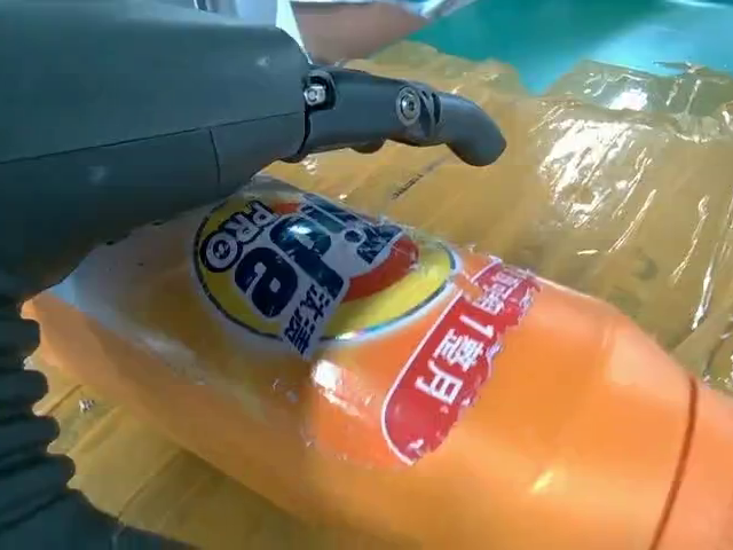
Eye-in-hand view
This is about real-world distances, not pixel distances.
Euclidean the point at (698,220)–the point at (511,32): 274 mm
